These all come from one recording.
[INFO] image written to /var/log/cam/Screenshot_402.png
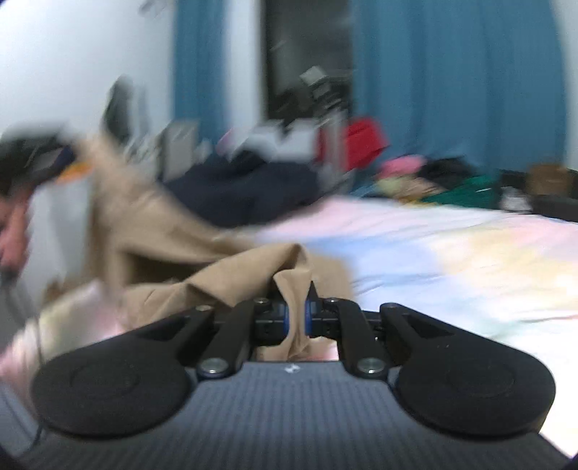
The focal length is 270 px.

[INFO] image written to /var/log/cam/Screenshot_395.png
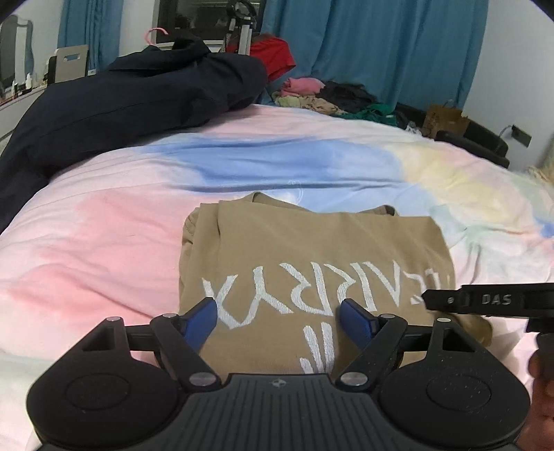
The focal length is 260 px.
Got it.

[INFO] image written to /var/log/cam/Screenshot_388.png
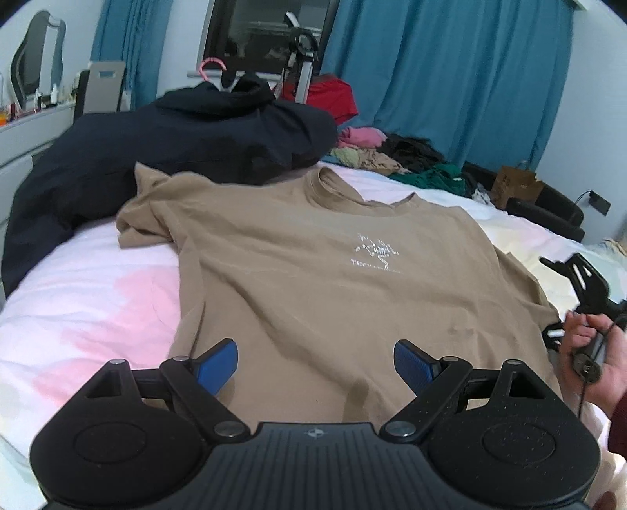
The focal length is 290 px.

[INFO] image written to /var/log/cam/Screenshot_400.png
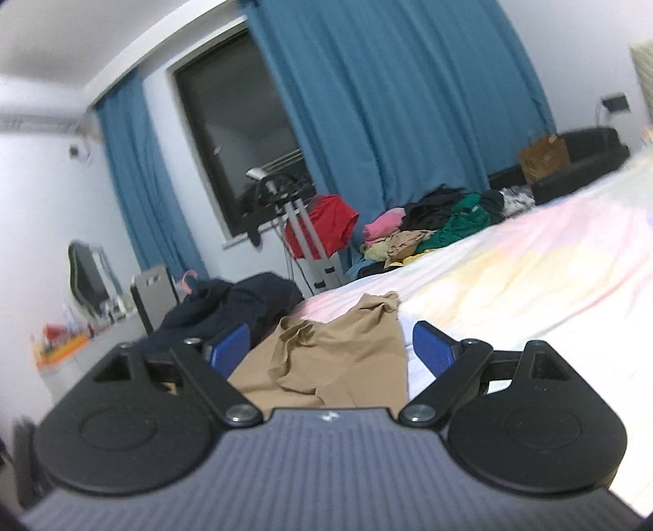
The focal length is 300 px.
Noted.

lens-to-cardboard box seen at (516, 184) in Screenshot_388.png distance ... 1.42 m
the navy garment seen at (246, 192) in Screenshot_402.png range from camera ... 0.62 m
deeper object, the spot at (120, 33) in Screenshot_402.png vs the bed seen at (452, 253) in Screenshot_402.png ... the spot at (120, 33) in Screenshot_402.png
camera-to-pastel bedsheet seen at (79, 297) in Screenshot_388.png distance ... 0.21 m
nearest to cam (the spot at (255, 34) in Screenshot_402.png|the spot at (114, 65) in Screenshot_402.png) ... the spot at (114, 65) in Screenshot_402.png
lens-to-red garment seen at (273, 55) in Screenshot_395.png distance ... 1.08 m
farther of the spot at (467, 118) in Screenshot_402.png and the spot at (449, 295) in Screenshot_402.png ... the spot at (467, 118) in Screenshot_402.png
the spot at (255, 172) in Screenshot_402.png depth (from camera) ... 0.65 m
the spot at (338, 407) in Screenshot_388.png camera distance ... 0.18 m
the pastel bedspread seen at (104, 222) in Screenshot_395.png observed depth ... 0.24 m
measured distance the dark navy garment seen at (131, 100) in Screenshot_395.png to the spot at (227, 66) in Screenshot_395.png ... 0.22 m
